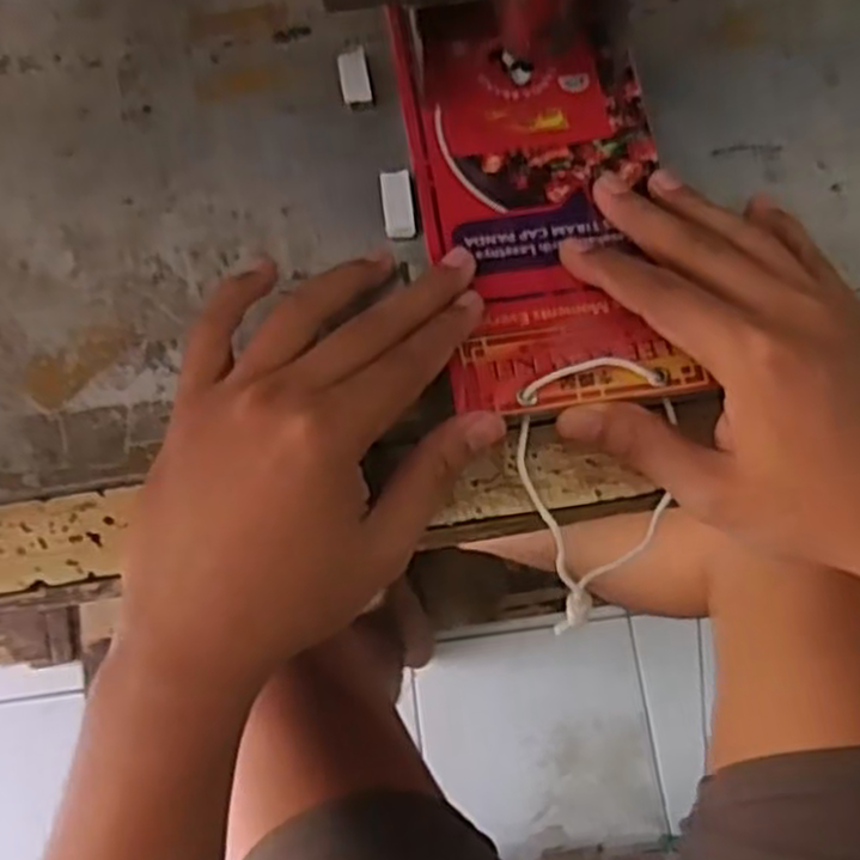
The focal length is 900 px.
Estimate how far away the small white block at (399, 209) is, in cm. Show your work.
Endpoints: (393, 171), (403, 241)
Real span ~ 2.9 cm
Span in pixels = sqrt((403 - 393)**2 + (241 - 171)**2) = 71 px
Distance from the camera = focal length * real span / span in pixels = 900 * 2.9 / 71 = 36.8 cm
